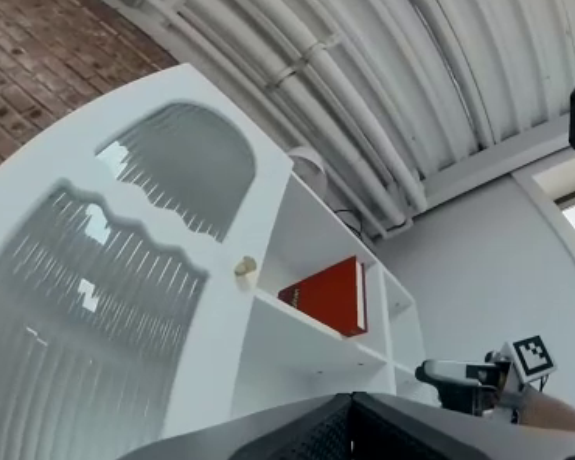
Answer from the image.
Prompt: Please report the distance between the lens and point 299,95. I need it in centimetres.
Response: ~96.6 centimetres

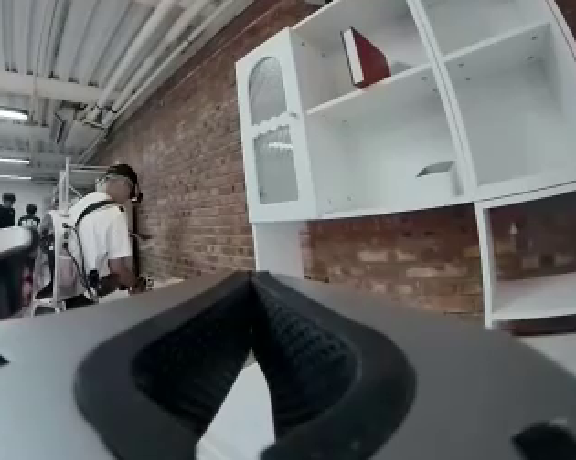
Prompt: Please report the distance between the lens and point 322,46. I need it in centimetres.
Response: ~88.4 centimetres

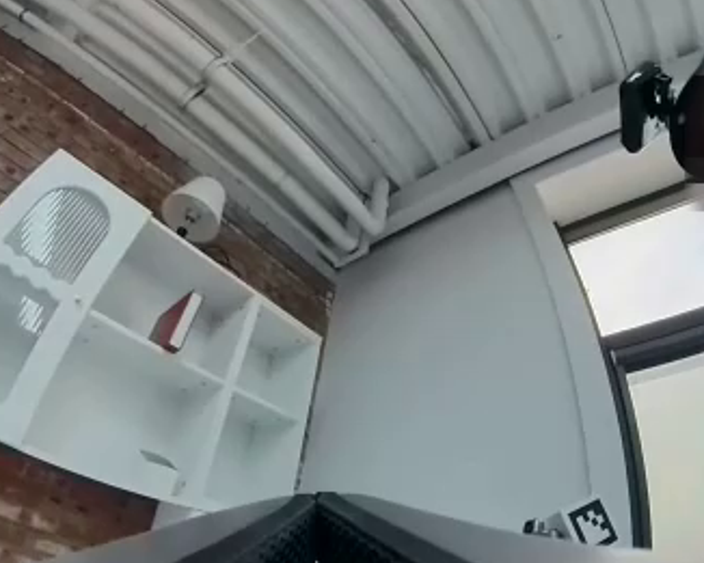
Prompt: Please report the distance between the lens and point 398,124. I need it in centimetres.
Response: ~159.1 centimetres

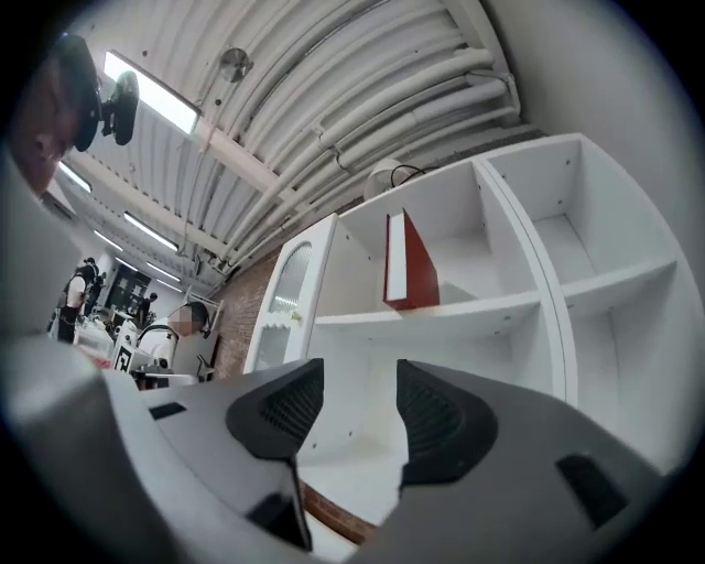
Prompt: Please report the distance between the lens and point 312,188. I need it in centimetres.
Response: ~104.5 centimetres

